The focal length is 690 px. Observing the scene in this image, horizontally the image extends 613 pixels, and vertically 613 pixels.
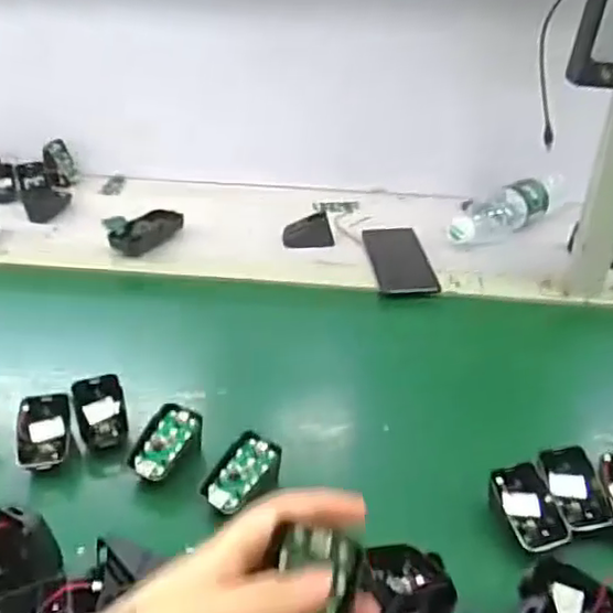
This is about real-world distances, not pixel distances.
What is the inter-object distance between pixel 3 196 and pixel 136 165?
20.4cm

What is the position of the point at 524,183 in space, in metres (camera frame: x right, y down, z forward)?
(0.307, -0.173, 0.969)

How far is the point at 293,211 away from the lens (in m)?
1.05

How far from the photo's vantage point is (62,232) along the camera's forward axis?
0.96 meters

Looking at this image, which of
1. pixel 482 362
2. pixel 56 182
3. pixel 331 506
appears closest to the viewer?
pixel 331 506

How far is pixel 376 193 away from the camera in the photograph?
1.06 metres

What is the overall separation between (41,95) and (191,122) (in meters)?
0.25

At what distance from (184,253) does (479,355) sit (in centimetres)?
39.1

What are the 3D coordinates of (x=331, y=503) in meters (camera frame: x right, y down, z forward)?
(0.012, 0.093, 0.321)

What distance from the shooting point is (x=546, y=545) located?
0.53m

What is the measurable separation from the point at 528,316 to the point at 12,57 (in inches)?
34.26

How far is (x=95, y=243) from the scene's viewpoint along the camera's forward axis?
93.6cm

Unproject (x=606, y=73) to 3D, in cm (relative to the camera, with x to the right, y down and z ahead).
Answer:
(29.0, -22.5, 66.5)

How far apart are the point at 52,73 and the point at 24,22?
0.08 meters

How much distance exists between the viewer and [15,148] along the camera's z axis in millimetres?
1147

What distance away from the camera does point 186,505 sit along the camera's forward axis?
23.04 inches

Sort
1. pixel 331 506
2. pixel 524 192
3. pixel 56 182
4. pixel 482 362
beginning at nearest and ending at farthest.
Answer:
pixel 331 506 → pixel 482 362 → pixel 524 192 → pixel 56 182

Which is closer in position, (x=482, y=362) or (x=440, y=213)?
(x=482, y=362)

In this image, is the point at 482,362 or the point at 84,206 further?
the point at 84,206

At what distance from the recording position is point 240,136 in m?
1.06

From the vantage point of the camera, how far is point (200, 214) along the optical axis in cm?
101.7

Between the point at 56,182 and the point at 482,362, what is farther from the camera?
the point at 56,182

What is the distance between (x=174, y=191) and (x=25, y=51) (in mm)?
307
